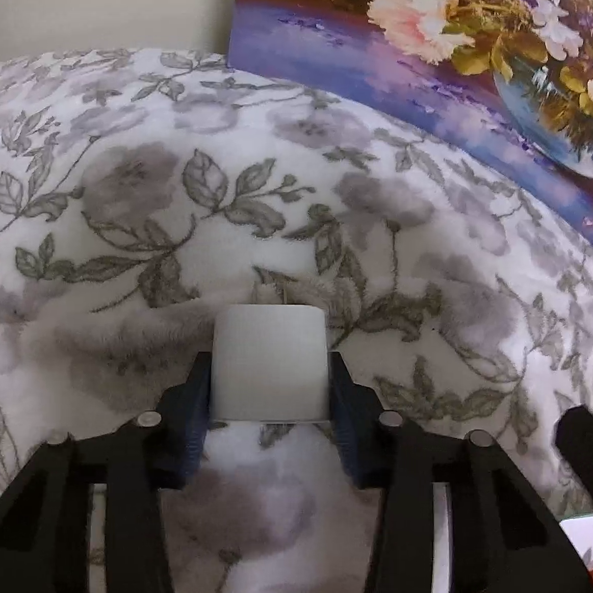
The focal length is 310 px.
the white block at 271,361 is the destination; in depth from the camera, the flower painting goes closer
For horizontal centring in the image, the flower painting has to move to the left.
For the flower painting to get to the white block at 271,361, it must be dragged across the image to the left.
